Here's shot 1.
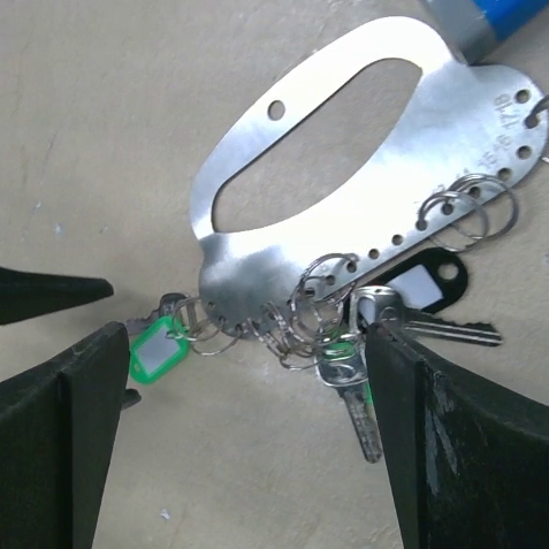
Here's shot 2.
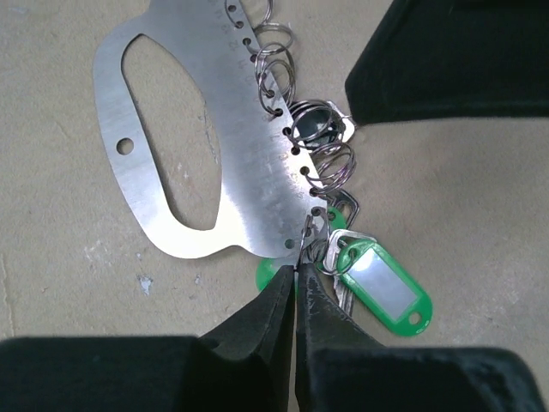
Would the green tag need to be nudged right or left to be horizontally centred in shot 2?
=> left
